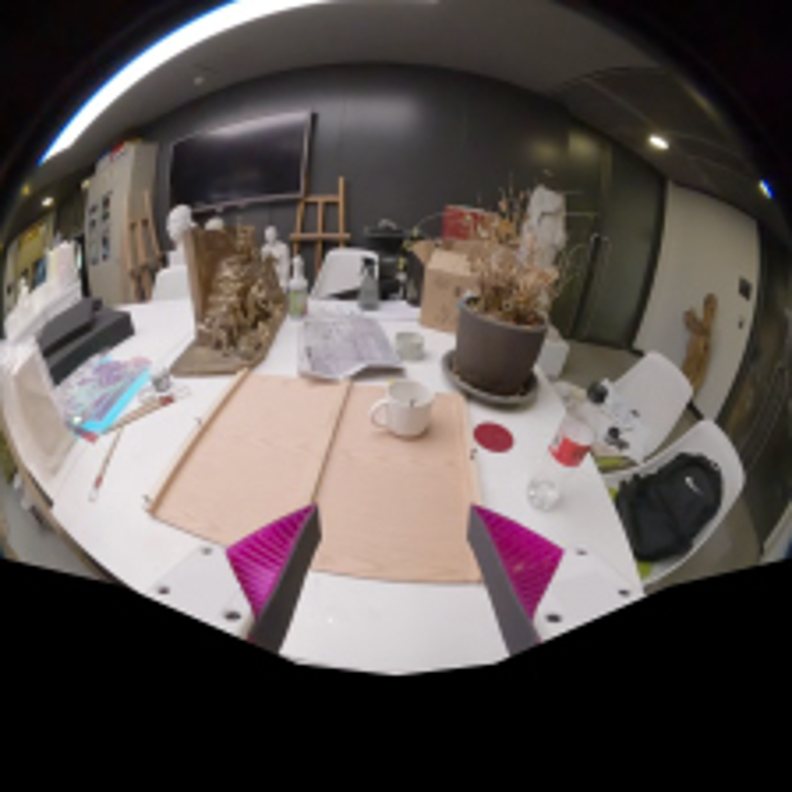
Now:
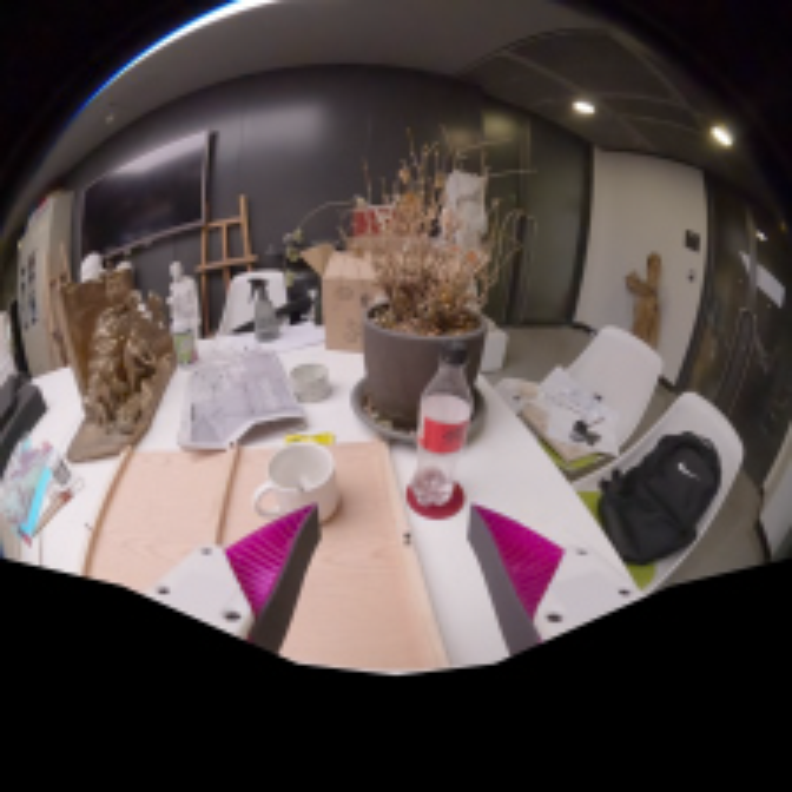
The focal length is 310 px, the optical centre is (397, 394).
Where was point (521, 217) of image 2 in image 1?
[596, 238]
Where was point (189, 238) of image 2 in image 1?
[285, 207]
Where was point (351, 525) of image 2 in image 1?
[433, 442]
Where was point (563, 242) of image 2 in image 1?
[633, 268]
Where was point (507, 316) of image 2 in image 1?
[572, 329]
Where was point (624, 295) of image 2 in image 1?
[680, 329]
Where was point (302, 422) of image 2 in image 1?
[401, 372]
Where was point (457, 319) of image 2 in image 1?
[528, 317]
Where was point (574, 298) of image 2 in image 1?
[636, 325]
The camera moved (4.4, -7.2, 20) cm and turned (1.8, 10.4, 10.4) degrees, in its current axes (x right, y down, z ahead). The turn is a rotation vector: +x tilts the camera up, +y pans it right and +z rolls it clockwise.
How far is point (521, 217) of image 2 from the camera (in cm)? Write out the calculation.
In image 1: (596, 238)
Lens distortion: too large to triangulate
Depth ≈ 264.3 cm
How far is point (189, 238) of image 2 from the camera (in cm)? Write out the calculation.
In image 1: (285, 207)
Lens distortion: too large to triangulate
Depth ≈ 178.7 cm
